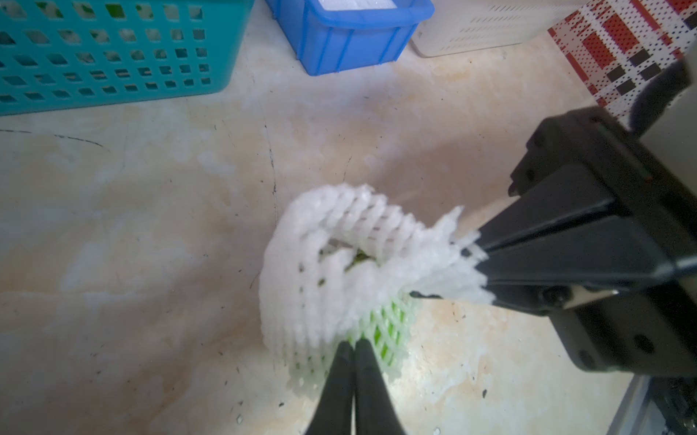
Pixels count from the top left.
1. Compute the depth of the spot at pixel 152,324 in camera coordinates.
Estimated at 13.8 cm.
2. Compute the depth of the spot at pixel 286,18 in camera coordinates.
Estimated at 22.0 cm.
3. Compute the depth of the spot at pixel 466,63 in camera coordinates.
Estimated at 33.4 cm.
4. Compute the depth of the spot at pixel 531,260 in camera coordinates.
Estimated at 9.0 cm.
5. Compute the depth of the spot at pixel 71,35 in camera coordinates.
Estimated at 11.2 cm.
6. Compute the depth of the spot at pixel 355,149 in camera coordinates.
Estimated at 22.3 cm.
